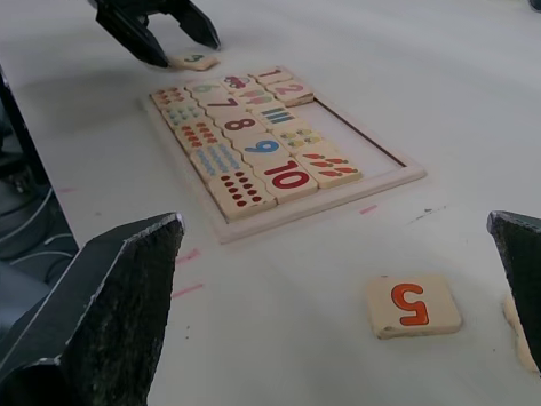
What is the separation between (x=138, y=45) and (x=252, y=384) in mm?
339

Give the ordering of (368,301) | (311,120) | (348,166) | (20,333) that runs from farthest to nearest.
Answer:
(311,120) → (348,166) → (368,301) → (20,333)

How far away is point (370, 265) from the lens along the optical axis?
0.661 feet

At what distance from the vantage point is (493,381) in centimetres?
15.2

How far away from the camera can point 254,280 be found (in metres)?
0.198

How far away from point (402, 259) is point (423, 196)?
0.052 m

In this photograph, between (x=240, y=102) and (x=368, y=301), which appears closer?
(x=368, y=301)

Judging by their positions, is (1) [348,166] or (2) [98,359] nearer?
(2) [98,359]

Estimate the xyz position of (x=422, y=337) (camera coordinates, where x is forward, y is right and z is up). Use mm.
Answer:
(169, 58, -52)

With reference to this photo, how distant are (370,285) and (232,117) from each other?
177 mm

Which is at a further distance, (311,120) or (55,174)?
(311,120)

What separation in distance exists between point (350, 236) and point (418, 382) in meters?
0.080

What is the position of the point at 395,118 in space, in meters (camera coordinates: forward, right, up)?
(0.313, 0.088, 0.060)

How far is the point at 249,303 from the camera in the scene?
188 mm

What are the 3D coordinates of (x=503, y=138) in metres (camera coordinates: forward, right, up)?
(0.283, 0.153, 0.042)

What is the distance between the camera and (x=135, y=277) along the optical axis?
75mm

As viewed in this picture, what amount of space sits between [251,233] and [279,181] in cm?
4.3

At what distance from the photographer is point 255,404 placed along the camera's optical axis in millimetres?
153

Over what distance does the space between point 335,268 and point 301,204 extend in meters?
0.049

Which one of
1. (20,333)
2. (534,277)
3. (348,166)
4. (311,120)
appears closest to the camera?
(20,333)

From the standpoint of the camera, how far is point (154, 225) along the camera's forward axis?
0.088 m

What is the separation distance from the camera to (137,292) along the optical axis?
76 millimetres

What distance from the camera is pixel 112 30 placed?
1.329 feet
